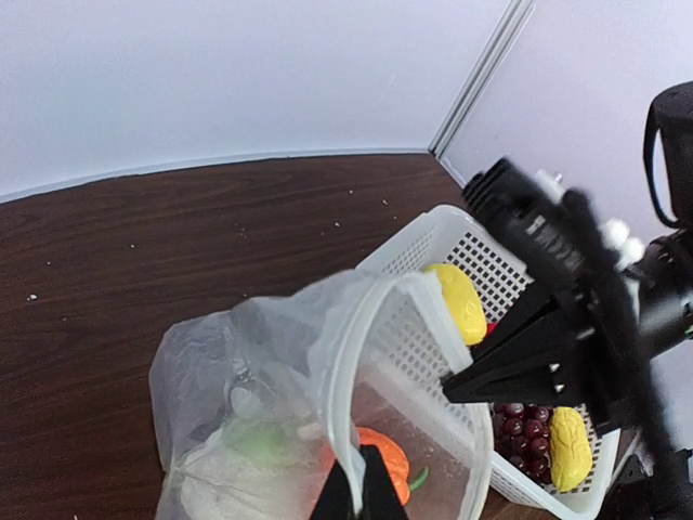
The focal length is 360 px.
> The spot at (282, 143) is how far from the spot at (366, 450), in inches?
22.6 in
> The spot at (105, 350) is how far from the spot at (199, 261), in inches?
6.0 in
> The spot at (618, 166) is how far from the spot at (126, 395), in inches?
29.5 in
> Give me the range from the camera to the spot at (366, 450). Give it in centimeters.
8.6 cm
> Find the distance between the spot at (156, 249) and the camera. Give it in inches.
15.4 in
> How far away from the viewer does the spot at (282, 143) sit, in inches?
22.9 in
